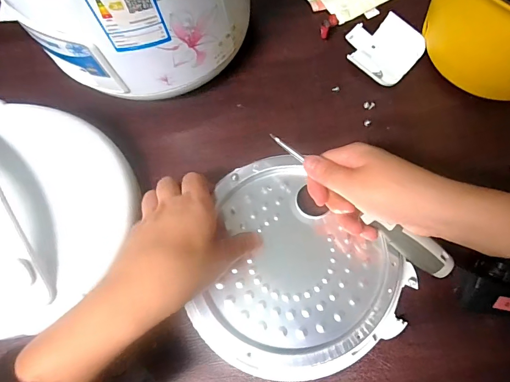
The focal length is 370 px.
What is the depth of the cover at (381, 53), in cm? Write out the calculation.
Endpoints: (355, 25), (410, 70)
Real span ≈ 7.9 cm
Apparent span = √((410 − 355)² + (70 − 25)²) = 71 px
Distance = focal length × real span ÷ apparent span = 370 × 7.9 ÷ 71 = 41.2 cm
